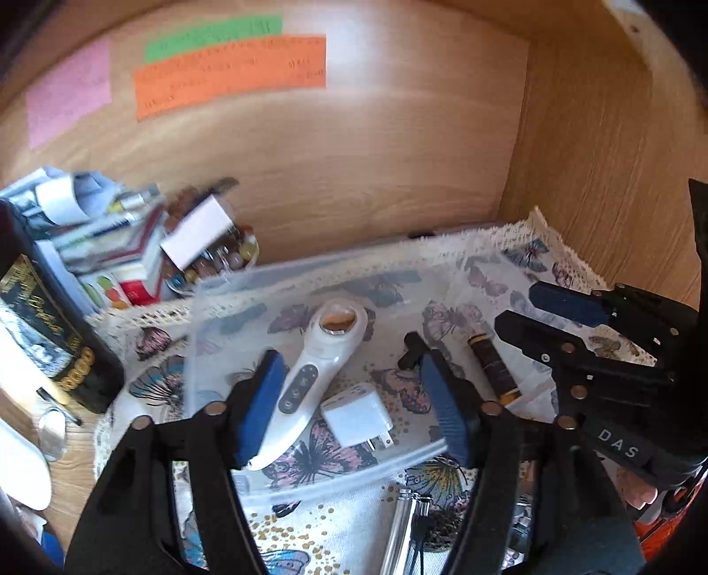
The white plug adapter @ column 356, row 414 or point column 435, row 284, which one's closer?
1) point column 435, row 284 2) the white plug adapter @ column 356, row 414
2) the white plug adapter @ column 356, row 414
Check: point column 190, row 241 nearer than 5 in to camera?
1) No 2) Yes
1) No
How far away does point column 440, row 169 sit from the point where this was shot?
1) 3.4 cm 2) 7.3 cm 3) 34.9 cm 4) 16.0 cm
3) 34.9 cm
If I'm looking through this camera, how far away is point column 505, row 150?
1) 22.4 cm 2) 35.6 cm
2) 35.6 cm
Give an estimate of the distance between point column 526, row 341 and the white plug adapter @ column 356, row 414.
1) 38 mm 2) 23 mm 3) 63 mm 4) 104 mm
4) 104 mm
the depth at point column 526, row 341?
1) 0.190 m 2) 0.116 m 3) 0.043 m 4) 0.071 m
2) 0.116 m
